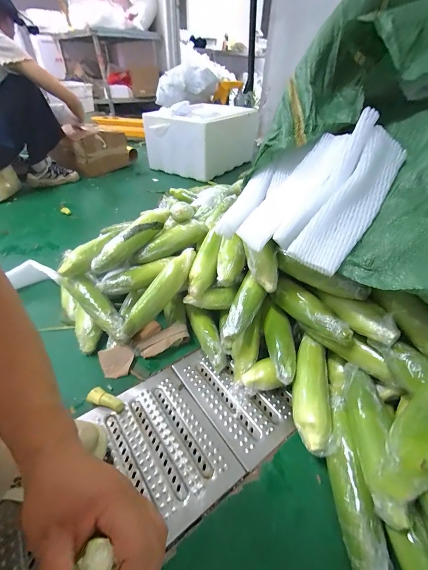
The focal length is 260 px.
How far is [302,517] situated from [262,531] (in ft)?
0.203

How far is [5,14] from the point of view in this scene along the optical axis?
1105 millimetres

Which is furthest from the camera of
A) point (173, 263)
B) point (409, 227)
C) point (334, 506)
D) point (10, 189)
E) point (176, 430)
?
point (10, 189)

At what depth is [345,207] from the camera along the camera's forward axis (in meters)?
0.372

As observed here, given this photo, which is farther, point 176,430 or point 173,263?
point 173,263

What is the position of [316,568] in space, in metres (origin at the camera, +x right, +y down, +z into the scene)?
(0.133, 0.369, 0.343)

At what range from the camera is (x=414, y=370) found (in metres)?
0.355

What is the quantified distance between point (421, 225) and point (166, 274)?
1.426ft

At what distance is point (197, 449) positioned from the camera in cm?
44.5

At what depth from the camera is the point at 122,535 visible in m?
0.189

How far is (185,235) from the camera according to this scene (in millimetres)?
645

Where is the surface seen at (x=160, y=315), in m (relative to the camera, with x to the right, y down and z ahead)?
(-0.140, 0.079, 0.687)

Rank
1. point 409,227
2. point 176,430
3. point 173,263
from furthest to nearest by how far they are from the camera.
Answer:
point 173,263, point 176,430, point 409,227

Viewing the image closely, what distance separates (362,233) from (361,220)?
0.062 ft

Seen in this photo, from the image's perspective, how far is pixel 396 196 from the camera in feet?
1.200

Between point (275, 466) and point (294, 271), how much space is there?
0.333 m

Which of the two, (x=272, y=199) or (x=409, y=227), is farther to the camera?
(x=272, y=199)

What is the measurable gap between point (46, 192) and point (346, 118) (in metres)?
1.386

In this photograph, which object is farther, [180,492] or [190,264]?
[190,264]

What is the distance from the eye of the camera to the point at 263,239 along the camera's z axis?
41.1cm

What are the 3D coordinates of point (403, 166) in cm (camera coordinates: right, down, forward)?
(26.7, -16.9, 37.6)

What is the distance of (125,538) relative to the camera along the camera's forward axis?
0.188 m

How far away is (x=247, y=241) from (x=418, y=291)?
232 mm
